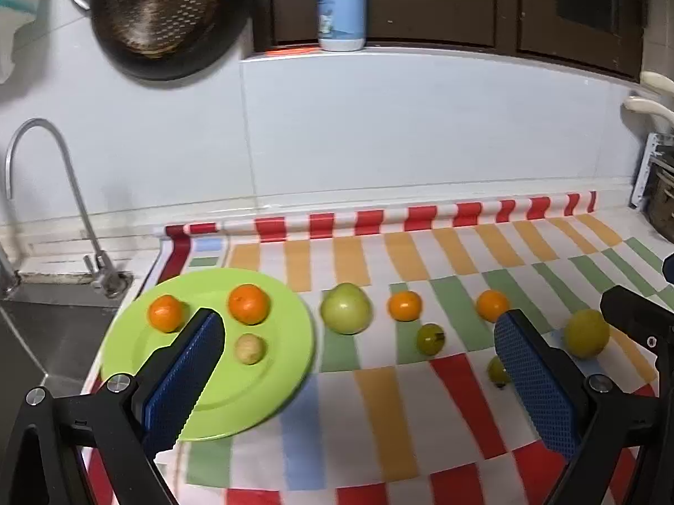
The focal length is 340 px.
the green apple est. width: 49mm
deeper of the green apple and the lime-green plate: The green apple
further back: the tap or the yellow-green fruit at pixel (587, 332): The tap
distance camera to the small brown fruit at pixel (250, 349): 275mm
